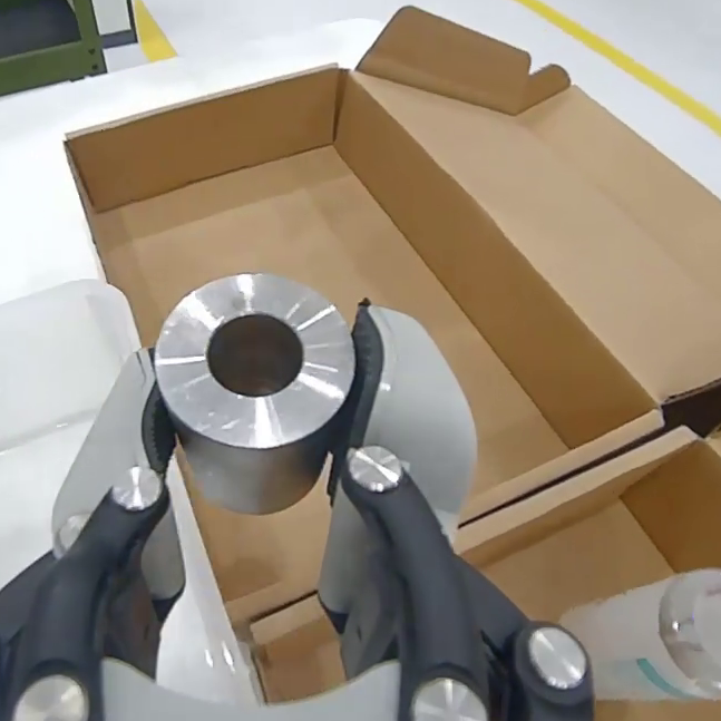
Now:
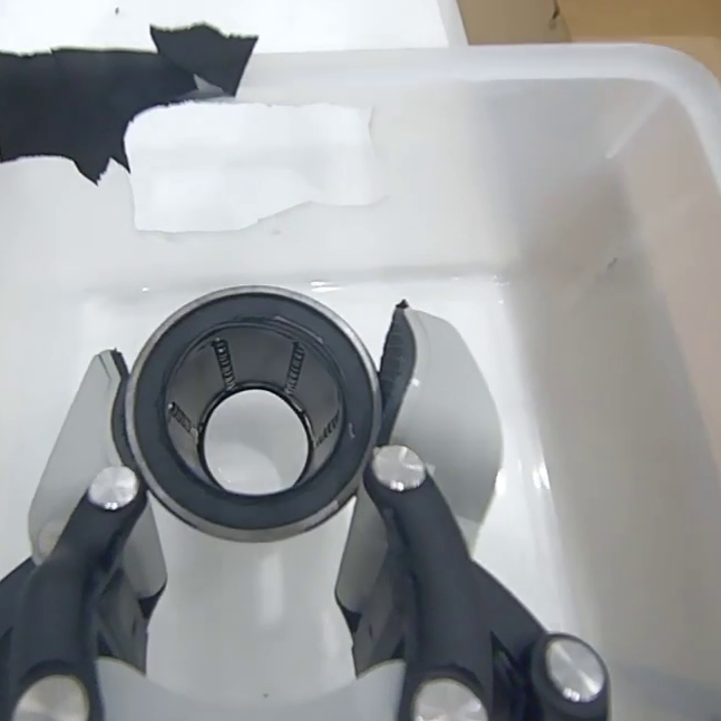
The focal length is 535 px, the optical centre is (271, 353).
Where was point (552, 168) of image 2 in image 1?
[87, 343]
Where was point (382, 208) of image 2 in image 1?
[6, 392]
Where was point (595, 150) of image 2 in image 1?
[98, 329]
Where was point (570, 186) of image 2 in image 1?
[106, 348]
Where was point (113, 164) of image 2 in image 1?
out of view
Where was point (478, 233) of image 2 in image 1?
[89, 384]
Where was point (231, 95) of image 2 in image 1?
out of view
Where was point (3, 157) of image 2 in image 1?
out of view
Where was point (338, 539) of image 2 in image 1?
hidden
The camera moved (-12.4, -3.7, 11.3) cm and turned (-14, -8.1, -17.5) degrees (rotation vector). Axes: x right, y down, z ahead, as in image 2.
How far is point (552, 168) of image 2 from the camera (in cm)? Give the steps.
Match in image 1: (87, 343)
Lens distortion: too large to triangulate
Depth ~ 15.6 cm
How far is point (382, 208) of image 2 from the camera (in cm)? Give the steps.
Match in image 1: (6, 392)
Lens distortion: small
With the camera's turn undone = (6, 392) rotated by (14, 8.1, 17.5) degrees = (108, 195)
Shift in x = 108 - 382 = -274 px
Pixels from centre = 108 - 271 = -163 px
Depth = (focal length * move right - pixels from centre * move ahead) / shift = (535 * (-12.4) - (-163) * 11.3) / (-274) = (-6634 - (-1841.9)) / (-274) = -4792.1 / (-274) = 17.5 cm
